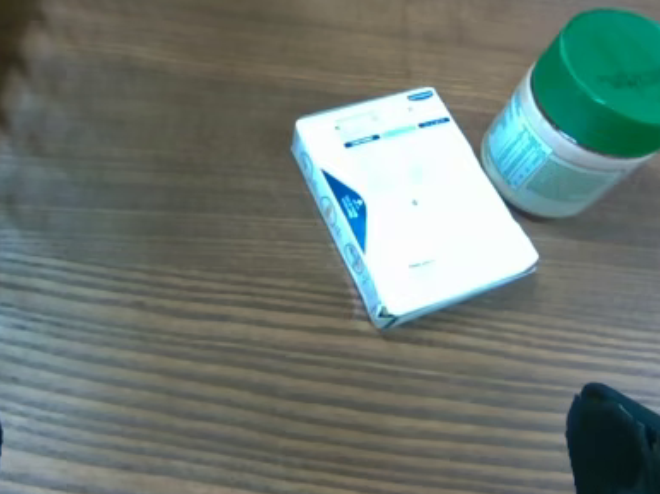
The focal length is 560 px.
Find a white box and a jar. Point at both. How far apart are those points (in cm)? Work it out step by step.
White box: pixel (431, 241), depth ≈ 25.3 cm
Jar: pixel (614, 89), depth ≈ 22.6 cm
Gap in the image plane ≈ 9.4 cm
Depth gap = 25.3 - 22.6 = 2.7 cm
Distance = √(gap in the image plane² + depth gap²) = √(9.4² + 2.7²) = 9.8 cm
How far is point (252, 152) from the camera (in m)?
0.294
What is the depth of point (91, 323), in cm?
24.3
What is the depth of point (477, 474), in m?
0.231
